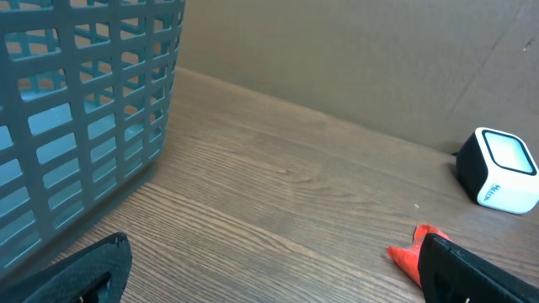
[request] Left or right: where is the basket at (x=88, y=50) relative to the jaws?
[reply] The basket at (x=88, y=50)? left.
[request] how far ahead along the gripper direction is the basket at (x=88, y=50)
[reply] Looks like 11.2 centimeters.
